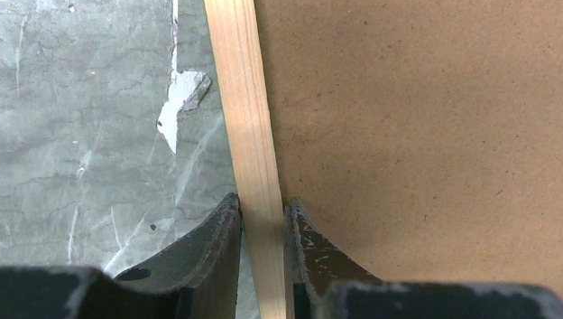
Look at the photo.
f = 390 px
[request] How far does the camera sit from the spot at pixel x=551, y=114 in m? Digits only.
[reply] 0.160
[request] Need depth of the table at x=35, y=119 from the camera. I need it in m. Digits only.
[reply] 0.136
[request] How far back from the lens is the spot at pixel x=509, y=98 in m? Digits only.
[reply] 0.155
